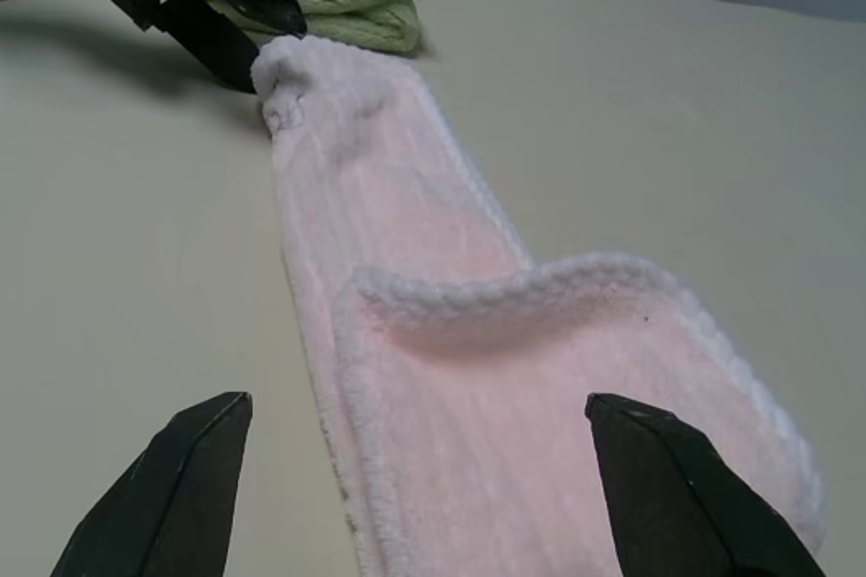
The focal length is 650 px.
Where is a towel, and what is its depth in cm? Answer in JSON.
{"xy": [458, 351], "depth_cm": 20.8}
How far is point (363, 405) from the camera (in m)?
0.196
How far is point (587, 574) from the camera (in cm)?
17.8
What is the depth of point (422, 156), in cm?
34.0
